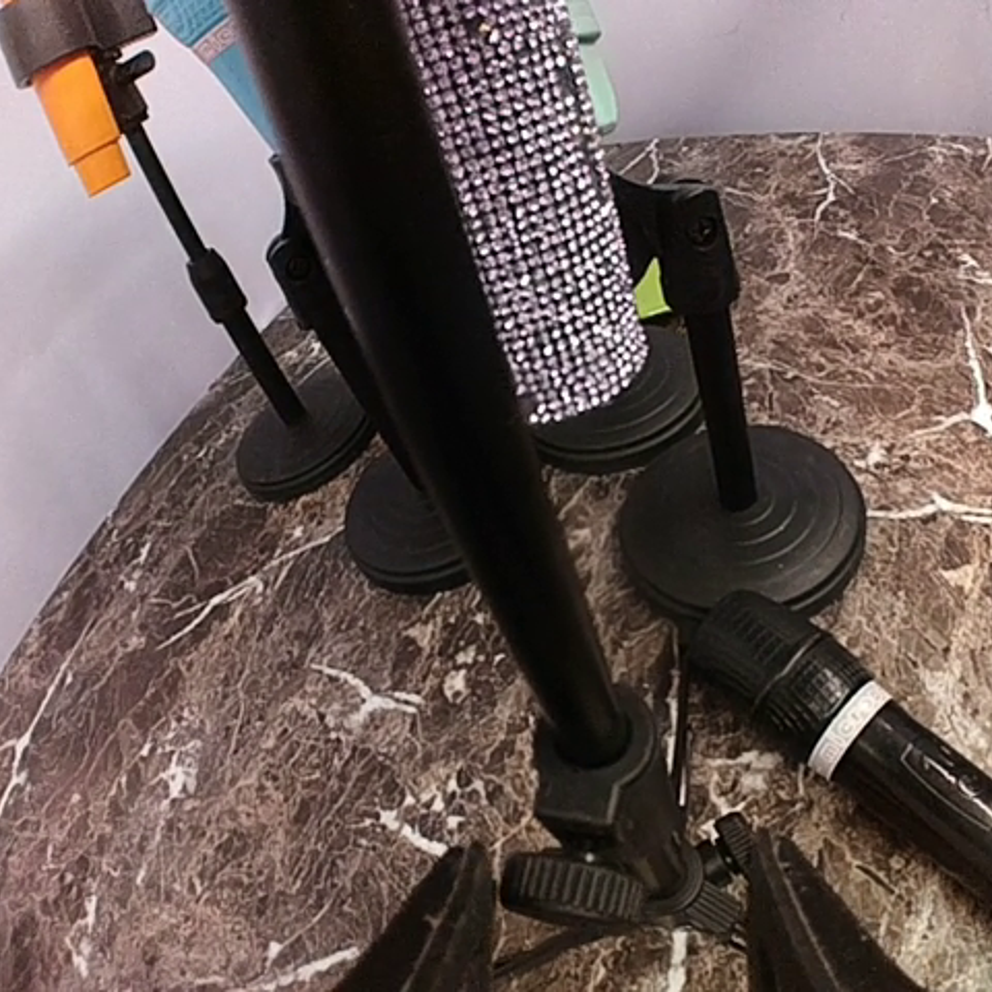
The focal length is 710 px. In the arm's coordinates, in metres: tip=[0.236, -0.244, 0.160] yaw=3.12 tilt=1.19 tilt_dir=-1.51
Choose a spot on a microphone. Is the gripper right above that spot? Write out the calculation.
Microphone: at (782, 666)
Going straight down, the gripper lands at: (718, 967)
Gap right in the image ≈ 0.033 m
Gap up in the image ≈ 0.094 m
Image right, in the arm's axes = (cos(yaw), sin(yaw)) = (cos(3.12), sin(3.12)) = (-1.000, 0.022)
Image up, in the arm's axes = (-sin(yaw), cos(yaw)) = (-0.022, -1.000)
Move = gap right × image right + gap up × image up = 0.033 × (-1.000, 0.022) + 0.094 × (-0.022, -1.000) = (-0.035, -0.093) m
Target = tip + move = (0.236, -0.244) + (-0.035, -0.093) = (0.201, -0.337) m
Length of the move = √((-0.035)² + (-0.093)²) = 0.099 m
Lined up (within 0.02 m)? 0.099 ≥ 0.02, so no
